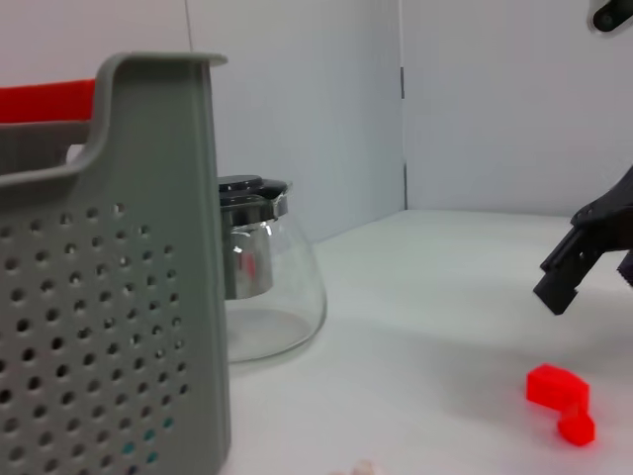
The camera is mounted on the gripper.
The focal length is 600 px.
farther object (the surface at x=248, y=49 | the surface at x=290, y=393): The surface at x=248, y=49
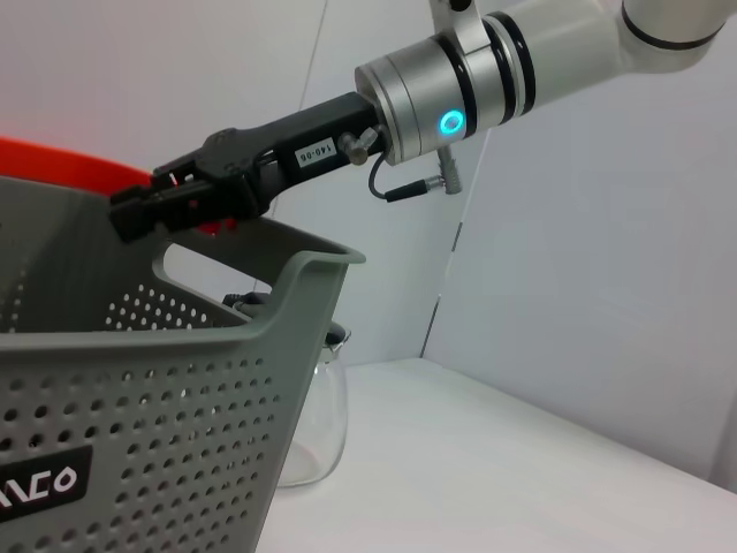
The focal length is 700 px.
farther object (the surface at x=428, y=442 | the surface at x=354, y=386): The surface at x=354, y=386
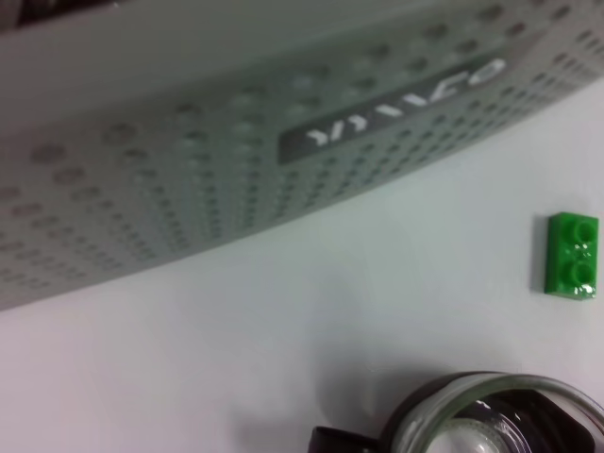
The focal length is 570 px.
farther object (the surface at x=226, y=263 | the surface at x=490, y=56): The surface at x=226, y=263
